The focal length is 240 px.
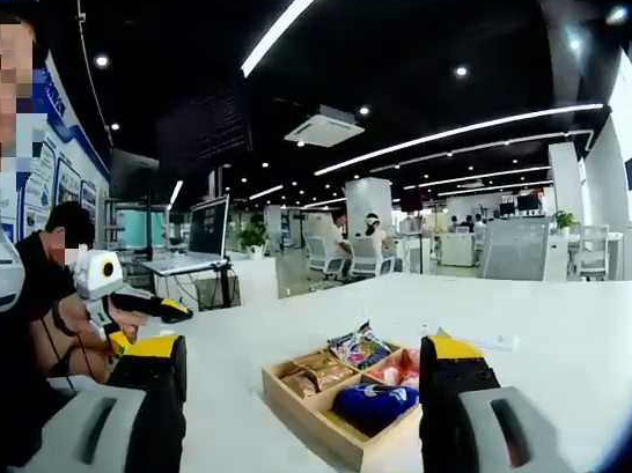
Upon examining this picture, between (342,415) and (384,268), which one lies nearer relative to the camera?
(342,415)

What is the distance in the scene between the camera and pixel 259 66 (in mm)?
2321

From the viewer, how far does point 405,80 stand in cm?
259.2

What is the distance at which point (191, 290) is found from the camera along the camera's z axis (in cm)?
178.4

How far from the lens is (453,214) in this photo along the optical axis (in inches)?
214.05

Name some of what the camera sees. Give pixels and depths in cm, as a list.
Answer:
- box (308, 427): 22.1 cm
- white power strip (480, 340): 38.8 cm
- blue Oreo packet (370, 401): 22.2 cm
- QQ candy packet (357, 346): 35.8 cm

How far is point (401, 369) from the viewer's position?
310 millimetres

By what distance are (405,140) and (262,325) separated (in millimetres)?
4521

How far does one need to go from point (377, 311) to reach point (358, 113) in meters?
3.541

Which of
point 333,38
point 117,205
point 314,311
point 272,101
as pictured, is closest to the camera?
point 314,311

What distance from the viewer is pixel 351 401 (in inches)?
9.44

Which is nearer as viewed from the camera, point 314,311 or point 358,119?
point 314,311

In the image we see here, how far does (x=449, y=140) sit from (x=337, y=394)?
17.202ft

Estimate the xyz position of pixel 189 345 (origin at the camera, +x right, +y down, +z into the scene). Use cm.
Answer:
(-27.8, 24.6, 45.1)

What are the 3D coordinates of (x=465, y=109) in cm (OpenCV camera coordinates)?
(247.7, -203.4, 301.5)

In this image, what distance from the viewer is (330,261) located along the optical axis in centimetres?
371.5

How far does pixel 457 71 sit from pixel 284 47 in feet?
7.199

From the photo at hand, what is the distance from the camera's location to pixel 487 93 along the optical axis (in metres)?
2.475
